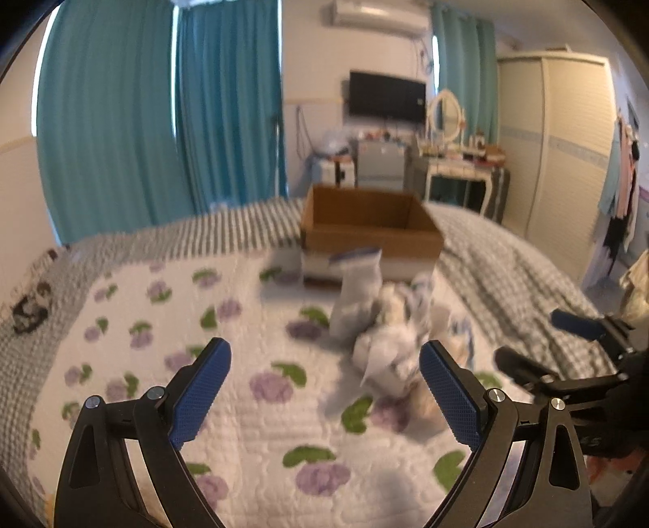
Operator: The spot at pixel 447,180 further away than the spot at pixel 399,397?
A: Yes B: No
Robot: A: Yes
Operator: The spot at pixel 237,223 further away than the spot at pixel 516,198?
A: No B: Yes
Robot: A: No
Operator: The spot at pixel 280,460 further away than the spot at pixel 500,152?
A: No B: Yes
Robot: A: No
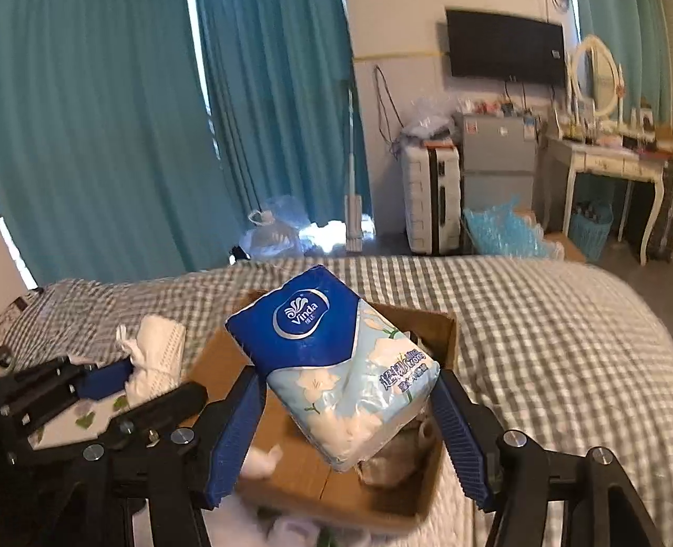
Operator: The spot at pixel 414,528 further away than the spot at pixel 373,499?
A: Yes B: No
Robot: B: No
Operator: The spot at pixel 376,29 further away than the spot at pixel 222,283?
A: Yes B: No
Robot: A: Yes
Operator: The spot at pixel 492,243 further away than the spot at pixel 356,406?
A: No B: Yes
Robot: B: Yes
